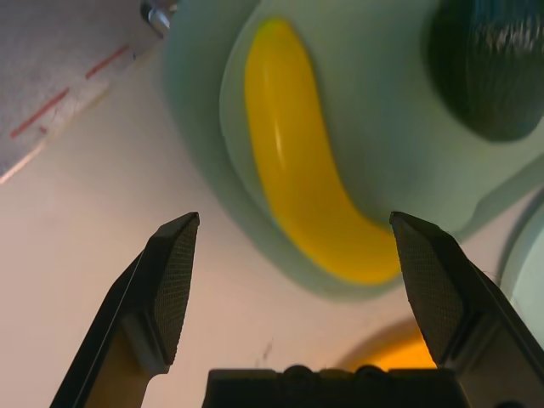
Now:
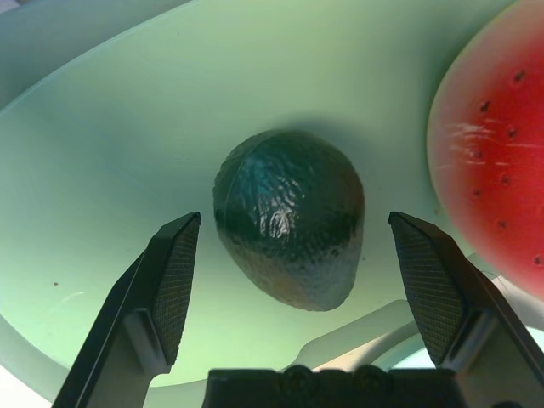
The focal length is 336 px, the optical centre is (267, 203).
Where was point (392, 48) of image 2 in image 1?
out of view
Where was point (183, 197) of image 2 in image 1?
[386, 82]
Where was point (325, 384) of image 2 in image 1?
on the gripper
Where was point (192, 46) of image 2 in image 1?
out of view
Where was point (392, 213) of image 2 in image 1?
on the gripper
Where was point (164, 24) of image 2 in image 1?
out of view
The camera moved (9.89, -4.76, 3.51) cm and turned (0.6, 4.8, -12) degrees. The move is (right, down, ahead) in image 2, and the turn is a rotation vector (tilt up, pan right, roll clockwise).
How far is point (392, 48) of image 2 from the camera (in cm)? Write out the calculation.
In image 1: out of view, so can't triangulate
Depth by eye ≈ 14.0 cm
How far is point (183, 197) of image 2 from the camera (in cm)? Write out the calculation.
In image 1: (386, 82)
Lens distortion: small
Corrected for the turn = (386, 82) rotated by (-0.6, -4.8, 12) degrees = (376, 113)
Disparity in x = 376 − 183 = 193 px
Pixels from centre = 376 − 267 = 109 px
Depth = (focal length × move right − pixels from centre × move ahead) ÷ disparity = (336 × 9.89 − 109 × 3.51) ÷ 193 = (3323.04 − 382.59) ÷ 193 = 2940.45 ÷ 193 = 15.2 cm
